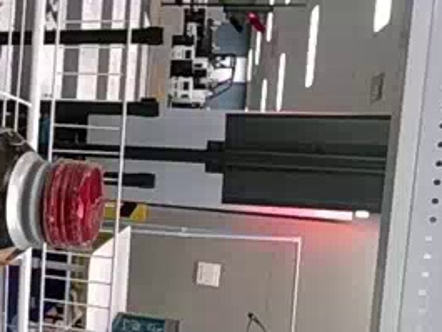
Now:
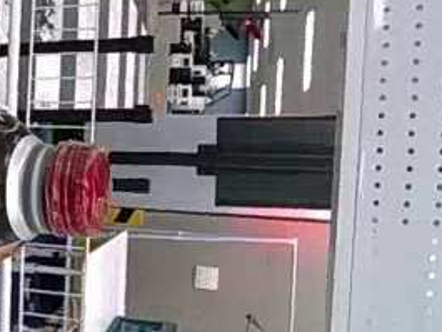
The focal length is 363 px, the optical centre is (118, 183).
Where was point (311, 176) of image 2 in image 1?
[318, 175]
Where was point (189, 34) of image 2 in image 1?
[192, 25]
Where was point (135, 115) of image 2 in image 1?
[142, 109]
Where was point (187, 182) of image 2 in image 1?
[194, 179]
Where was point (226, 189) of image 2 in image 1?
[232, 187]
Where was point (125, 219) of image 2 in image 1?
[129, 213]
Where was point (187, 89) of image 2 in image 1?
[188, 82]
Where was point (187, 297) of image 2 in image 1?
[188, 293]
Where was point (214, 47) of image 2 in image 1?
[216, 40]
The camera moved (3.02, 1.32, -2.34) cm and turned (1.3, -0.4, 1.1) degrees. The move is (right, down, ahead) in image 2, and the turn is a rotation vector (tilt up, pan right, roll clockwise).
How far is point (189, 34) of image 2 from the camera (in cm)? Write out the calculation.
In image 1: (192, 25)
Lens distortion: small
With the camera's turn undone = (192, 25) rotated by (-1.3, 0.4, -1.1) degrees = (191, 33)
Disparity in x = 191 - 189 = 2 px, too small to triangulate
Estimated depth ≈ 845.8 cm
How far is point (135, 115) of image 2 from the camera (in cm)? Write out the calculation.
In image 1: (142, 109)
Lens distortion: small
With the camera's turn undone = (142, 109) rotated by (-1.3, 0.4, -1.1) degrees = (143, 117)
Disparity in x = 143 - 135 = 8 px, too small to triangulate
Estimated depth ≈ 156.8 cm
